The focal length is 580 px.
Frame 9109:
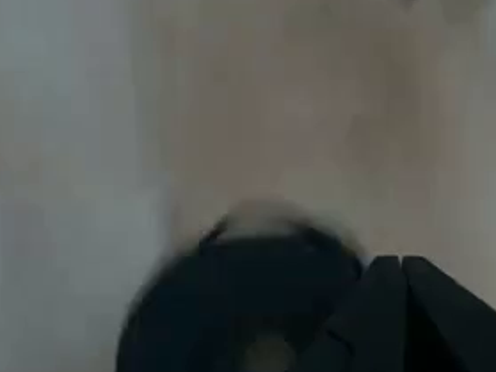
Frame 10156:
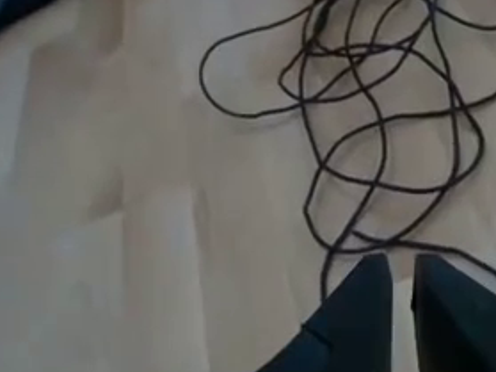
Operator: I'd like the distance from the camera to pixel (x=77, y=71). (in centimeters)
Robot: ~44.7 cm
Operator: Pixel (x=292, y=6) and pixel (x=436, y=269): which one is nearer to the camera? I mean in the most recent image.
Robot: Pixel (x=436, y=269)
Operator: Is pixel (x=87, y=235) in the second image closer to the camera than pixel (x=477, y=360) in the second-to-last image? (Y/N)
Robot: N
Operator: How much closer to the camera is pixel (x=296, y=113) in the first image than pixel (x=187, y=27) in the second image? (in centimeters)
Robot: 21.5 cm
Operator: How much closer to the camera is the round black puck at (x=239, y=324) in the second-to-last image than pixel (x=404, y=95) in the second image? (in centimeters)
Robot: 10.9 cm
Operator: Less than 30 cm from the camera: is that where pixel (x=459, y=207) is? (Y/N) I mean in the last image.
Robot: Y
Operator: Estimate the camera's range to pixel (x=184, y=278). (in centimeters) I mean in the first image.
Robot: ~18.1 cm
